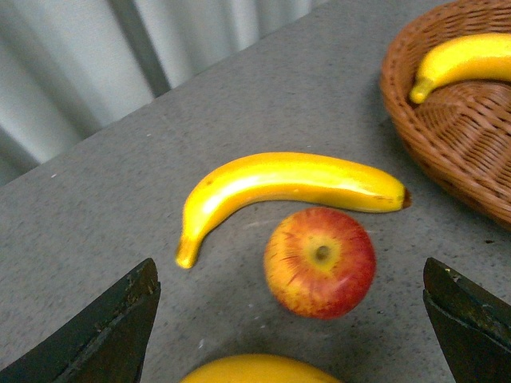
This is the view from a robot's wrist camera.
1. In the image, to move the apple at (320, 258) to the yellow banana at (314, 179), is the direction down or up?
up
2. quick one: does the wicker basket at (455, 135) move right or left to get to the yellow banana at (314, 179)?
left
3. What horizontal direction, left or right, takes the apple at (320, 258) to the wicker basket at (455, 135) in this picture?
right
